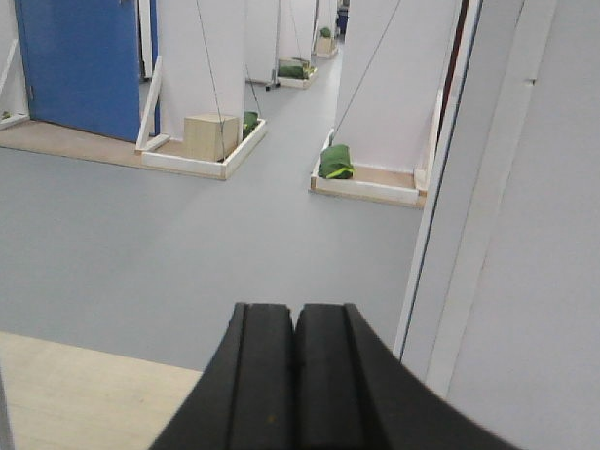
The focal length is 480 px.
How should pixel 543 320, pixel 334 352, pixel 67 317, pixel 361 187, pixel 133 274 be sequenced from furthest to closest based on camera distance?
pixel 361 187
pixel 133 274
pixel 67 317
pixel 543 320
pixel 334 352

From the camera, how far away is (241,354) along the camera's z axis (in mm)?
94

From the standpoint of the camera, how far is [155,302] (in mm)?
1787

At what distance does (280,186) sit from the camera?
2934mm

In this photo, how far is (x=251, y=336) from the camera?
100 mm

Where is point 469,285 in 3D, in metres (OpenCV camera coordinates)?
(0.191, 0.068, 0.548)

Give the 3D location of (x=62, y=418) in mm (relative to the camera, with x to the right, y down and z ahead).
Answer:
(-623, 508, 1278)

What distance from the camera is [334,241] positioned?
7.813 ft

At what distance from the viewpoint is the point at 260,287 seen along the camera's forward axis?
195.3 cm

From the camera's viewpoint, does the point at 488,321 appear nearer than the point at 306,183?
Yes

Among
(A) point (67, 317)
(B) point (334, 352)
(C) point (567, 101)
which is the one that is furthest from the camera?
(A) point (67, 317)

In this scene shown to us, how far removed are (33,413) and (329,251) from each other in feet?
4.443

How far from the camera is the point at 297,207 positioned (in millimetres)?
2677

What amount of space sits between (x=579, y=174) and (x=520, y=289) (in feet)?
0.463

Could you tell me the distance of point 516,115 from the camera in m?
0.462

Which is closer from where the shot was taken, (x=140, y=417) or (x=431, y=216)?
(x=431, y=216)

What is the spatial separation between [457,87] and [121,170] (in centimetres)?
275.7

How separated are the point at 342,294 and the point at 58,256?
1185mm

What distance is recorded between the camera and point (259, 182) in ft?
9.674

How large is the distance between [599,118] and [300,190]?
2467 millimetres

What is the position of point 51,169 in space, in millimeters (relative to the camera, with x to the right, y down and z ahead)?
(-1480, -329, 2843)

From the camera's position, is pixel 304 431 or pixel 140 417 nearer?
pixel 304 431

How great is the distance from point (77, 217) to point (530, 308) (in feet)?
7.293
